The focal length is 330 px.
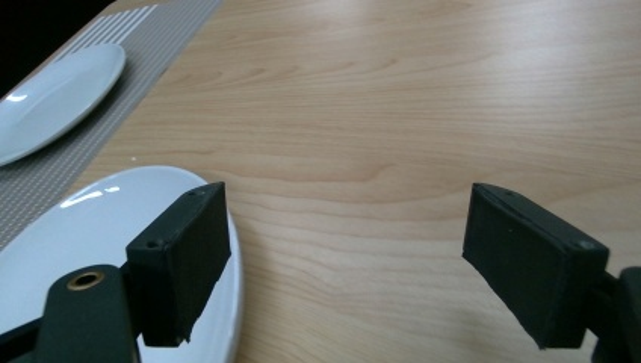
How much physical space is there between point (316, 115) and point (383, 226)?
0.334 feet

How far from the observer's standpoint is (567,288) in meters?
0.063

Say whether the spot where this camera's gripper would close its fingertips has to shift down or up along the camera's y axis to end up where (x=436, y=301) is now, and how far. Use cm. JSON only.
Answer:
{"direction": "down", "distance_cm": 4.5}

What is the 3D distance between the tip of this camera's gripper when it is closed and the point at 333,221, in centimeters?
6.9

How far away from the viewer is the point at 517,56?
20.5 cm

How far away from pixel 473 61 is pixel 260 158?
15.6 centimetres

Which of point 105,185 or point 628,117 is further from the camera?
point 105,185

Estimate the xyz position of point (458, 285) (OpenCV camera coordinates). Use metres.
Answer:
(0.060, 0.045, 0.141)

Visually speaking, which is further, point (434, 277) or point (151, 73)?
point (151, 73)

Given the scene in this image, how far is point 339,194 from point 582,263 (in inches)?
5.24

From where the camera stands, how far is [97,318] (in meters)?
0.052

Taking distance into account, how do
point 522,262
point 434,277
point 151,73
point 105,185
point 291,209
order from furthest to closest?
point 151,73
point 105,185
point 291,209
point 434,277
point 522,262

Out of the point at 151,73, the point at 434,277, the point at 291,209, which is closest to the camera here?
the point at 434,277

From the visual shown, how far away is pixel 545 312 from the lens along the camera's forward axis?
0.067 metres

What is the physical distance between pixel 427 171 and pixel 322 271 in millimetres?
77

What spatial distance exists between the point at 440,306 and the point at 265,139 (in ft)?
0.515

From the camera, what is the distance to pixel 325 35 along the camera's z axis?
294 millimetres

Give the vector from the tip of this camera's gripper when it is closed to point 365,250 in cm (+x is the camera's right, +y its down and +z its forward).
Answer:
(1.4, 2.8, 5.1)

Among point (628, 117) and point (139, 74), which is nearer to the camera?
point (628, 117)

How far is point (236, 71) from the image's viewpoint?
30.8cm

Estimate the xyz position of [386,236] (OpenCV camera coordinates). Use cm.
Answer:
(3.3, 2.8, 16.4)

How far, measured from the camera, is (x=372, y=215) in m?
0.174

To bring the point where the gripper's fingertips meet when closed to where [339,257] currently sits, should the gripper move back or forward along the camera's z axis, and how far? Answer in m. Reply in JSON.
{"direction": "forward", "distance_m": 0.054}

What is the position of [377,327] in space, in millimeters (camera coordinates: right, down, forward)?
(25, 63, 142)

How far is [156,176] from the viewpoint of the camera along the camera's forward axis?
0.215 m

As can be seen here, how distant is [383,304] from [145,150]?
0.772 ft

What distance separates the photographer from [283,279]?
169 mm
